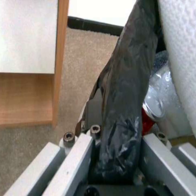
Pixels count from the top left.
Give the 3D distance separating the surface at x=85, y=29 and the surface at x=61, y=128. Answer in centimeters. 42.3
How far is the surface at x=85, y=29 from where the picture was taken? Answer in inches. 28.1
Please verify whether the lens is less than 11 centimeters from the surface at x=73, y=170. yes
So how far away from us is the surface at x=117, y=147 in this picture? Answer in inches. 3.1
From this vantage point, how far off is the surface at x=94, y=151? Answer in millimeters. 86
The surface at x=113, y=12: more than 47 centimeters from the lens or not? yes
